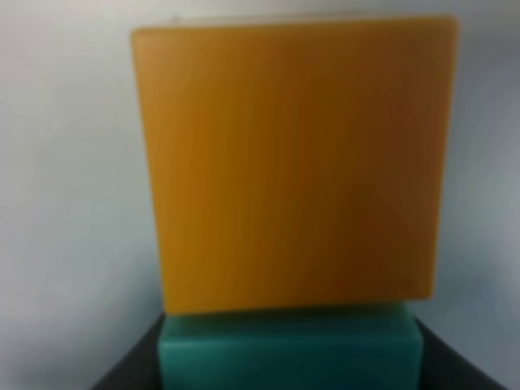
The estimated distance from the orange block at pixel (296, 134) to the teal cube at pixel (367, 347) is 42 millimetres.
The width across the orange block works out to 47 millimetres.
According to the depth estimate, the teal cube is 90 millimetres from the camera.
